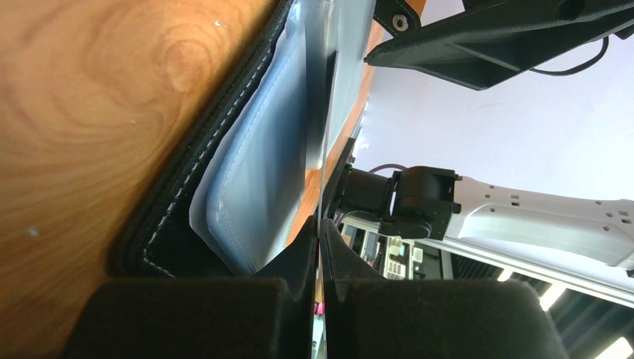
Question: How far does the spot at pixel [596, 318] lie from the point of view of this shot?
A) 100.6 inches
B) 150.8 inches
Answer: A) 100.6 inches

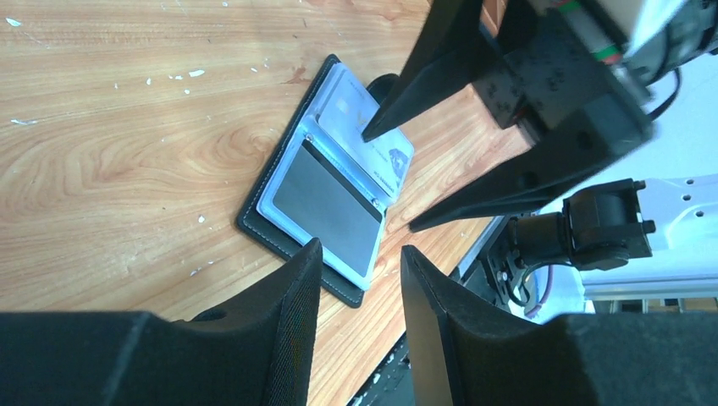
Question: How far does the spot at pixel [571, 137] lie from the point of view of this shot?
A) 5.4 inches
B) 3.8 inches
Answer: A) 5.4 inches

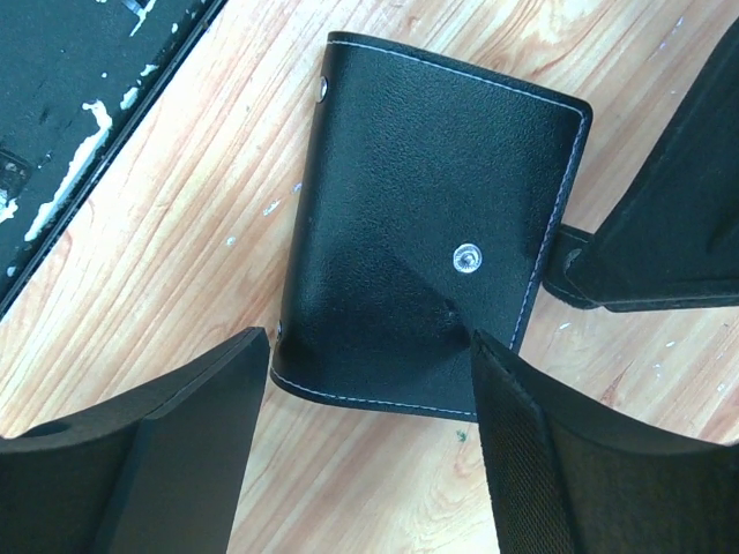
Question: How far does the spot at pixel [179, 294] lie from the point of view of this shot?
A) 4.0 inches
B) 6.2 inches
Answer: B) 6.2 inches

